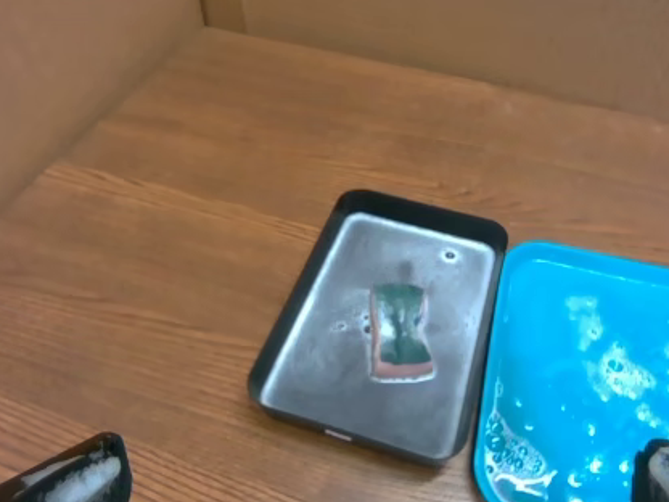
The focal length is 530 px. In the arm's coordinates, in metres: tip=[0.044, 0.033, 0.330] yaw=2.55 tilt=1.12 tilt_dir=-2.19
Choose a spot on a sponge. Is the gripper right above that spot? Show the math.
Sponge: pixel (402, 327)
Spot straight below the gripper: below the image
Error right in the image ≈ 0.042 m
Error up in the image ≈ 0.242 m
Image right, in the arm's axes = (cos(yaw), sin(yaw)) = (cos(2.55), sin(2.55)) = (-0.830, 0.558)
Image up, in the arm's axes = (-sin(yaw), cos(yaw)) = (-0.558, -0.830)
Move = error right · image right + error up · image up = 0.042 · (-0.830, 0.558) + 0.242 · (-0.558, -0.830) = (-0.170, -0.177) m
Target = tip + move = (0.044, 0.033) + (-0.170, -0.177) = (-0.126, -0.144) m
Length of the move = √((-0.170)² + (-0.177)²) = 0.245 m
Lined up (within 0.02 m)? 0.245 ≥ 0.02, so no
